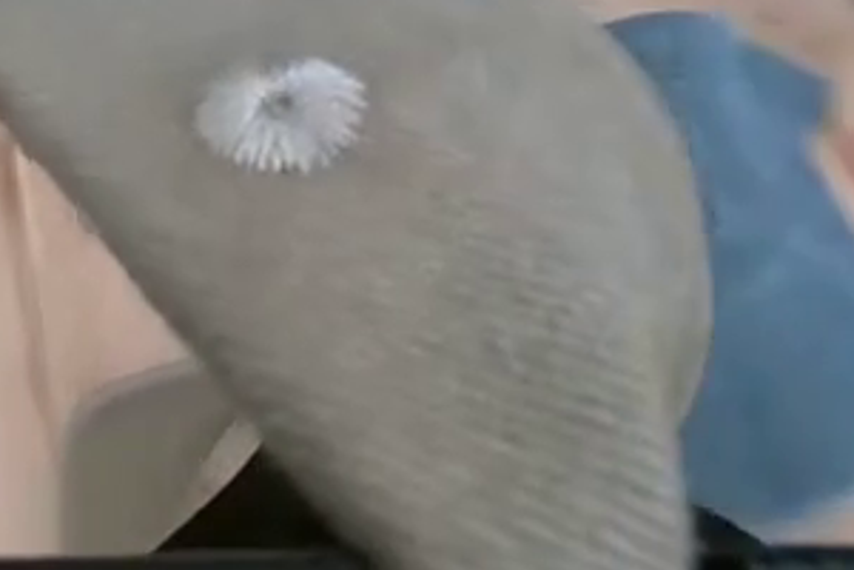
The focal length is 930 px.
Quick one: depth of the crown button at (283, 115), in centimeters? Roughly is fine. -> 7 cm or so.
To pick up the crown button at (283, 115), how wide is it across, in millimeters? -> That'd be about 13 mm.
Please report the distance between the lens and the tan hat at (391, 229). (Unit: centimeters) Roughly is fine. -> Somewhere near 7 cm.
